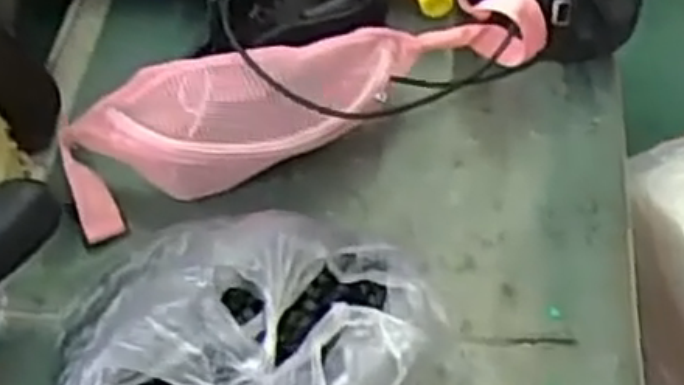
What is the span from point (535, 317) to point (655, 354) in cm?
46.5

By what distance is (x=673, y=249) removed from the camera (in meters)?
1.10

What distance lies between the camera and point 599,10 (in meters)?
0.94

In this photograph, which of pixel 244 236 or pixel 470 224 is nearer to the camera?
pixel 244 236

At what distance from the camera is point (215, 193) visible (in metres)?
0.90

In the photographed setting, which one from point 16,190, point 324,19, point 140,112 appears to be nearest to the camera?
point 16,190

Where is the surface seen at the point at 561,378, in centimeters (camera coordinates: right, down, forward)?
(16.2, 13.7, 77.2)

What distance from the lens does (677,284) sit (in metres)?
1.12

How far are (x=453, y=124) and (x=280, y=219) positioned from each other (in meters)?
0.21

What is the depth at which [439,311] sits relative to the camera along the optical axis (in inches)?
30.96

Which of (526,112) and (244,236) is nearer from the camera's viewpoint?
(244,236)

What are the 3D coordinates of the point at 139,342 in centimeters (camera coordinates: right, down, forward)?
(-13.0, 9.6, 68.3)

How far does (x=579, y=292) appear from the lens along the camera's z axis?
2.671ft

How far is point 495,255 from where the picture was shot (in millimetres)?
844

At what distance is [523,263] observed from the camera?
2.756ft

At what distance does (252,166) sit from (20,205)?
0.19 m

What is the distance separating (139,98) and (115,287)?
16.4 centimetres

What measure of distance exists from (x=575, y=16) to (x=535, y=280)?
0.25 m

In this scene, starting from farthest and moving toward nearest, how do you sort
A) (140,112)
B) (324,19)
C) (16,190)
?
(324,19) → (140,112) → (16,190)

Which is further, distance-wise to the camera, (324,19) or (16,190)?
(324,19)

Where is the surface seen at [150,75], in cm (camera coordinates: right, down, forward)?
(-15.9, -9.7, 88.0)

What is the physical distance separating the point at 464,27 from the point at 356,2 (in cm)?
10.0

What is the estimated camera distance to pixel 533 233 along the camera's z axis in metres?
0.86
